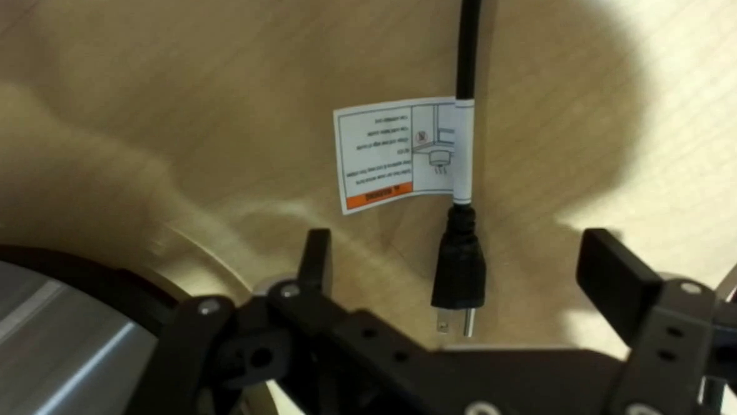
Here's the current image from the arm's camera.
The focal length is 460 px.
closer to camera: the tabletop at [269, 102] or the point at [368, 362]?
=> the point at [368, 362]
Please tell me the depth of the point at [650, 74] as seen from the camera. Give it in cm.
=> 18.9 cm
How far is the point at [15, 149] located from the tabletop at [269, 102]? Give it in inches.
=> 5.4 in
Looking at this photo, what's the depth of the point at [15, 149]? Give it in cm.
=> 23.6 cm
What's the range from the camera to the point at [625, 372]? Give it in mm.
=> 79 mm
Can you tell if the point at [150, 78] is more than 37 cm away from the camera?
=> no
